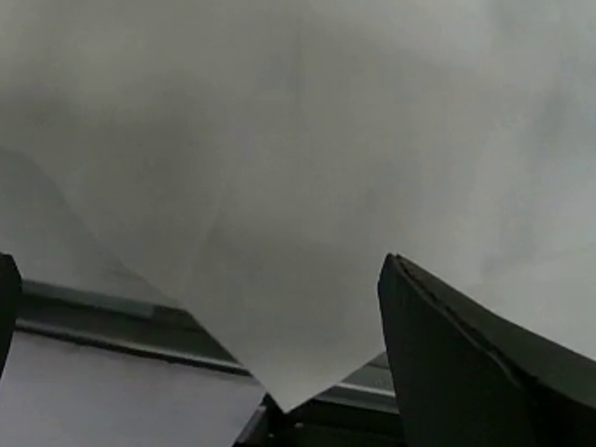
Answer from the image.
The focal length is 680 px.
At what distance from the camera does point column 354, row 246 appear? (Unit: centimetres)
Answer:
Looks like 18.0 cm.
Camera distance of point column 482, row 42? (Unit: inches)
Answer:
Looks like 5.8 in.
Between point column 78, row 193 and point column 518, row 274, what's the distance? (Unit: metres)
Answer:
That's roughly 0.121 m.
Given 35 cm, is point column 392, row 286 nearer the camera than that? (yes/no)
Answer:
Yes.
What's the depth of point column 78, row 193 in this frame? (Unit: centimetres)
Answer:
Roughly 15.7 cm.
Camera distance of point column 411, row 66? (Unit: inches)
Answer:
Depth: 5.8 in.
